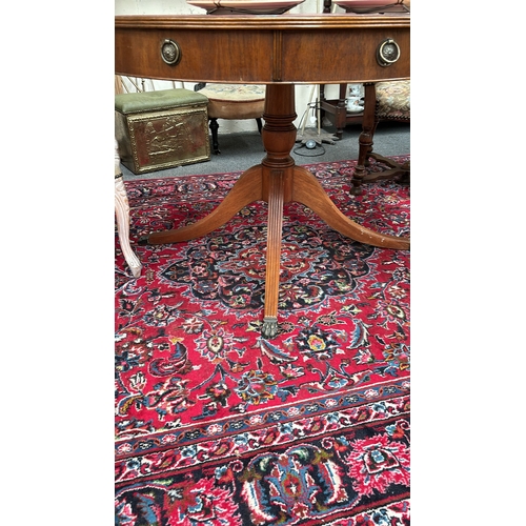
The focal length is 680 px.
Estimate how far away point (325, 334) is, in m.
1.767
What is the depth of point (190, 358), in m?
1.690
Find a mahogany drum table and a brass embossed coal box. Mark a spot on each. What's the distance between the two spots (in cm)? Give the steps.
Mahogany drum table: at (279, 73), depth: about 147.1 cm
Brass embossed coal box: at (161, 128), depth: about 290.7 cm
Difference across the image: about 49.8 cm
Depth difference = 290.7 - 147.1 = 143.6 cm
Distance = sqrt(difference across the image^2 + depth difference^2) = sqrt(49.8^2 + 143.6^2) = 152.0 cm
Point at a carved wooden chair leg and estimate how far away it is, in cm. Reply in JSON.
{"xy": [124, 219], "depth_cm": 195.1}
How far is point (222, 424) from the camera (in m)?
1.522
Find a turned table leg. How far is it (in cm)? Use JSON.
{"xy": [276, 187], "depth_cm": 193.0}
